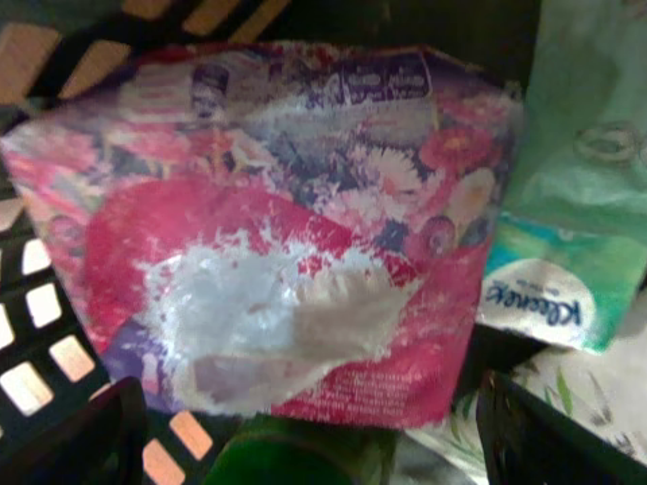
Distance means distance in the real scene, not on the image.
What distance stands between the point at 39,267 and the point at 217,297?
13.2 centimetres

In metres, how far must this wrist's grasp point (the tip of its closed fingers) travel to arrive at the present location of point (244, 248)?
0.039

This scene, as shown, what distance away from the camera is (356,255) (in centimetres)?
10.6

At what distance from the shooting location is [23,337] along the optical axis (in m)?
0.189

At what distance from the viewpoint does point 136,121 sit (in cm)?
9.9

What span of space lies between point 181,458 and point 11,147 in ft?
0.572

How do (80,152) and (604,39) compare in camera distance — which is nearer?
(80,152)

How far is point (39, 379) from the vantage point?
0.187 metres

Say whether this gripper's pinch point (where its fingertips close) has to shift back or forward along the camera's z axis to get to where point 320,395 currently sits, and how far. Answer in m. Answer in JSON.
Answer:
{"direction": "forward", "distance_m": 0.034}

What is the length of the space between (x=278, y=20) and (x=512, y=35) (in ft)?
0.275

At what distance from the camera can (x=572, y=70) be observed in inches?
5.78

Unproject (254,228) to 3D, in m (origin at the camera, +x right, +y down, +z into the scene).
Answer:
(-0.017, -0.003, 0.107)

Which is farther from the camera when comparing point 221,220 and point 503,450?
point 221,220

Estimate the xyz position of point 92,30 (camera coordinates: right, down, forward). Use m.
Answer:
(-0.058, -0.054, 0.109)

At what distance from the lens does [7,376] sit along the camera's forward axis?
178 mm

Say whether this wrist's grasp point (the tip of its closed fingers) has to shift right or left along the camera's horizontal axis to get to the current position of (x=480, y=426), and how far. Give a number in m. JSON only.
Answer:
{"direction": "right", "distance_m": 0.036}

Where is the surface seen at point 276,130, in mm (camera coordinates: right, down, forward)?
(-10, -25, 97)

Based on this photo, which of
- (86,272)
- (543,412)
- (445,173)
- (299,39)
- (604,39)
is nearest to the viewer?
(543,412)

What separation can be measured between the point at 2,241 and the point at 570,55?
0.707 ft

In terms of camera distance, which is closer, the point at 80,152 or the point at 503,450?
the point at 503,450

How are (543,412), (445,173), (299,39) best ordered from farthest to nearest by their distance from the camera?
(299,39) > (445,173) > (543,412)

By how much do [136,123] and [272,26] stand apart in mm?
88

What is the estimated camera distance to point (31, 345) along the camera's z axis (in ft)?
0.624

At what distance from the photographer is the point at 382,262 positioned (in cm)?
10.7

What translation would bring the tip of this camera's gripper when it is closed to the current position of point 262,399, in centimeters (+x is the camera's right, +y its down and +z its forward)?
(-1.5, 1.2, 3.2)

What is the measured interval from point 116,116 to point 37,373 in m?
0.145

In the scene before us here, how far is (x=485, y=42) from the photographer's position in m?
0.152
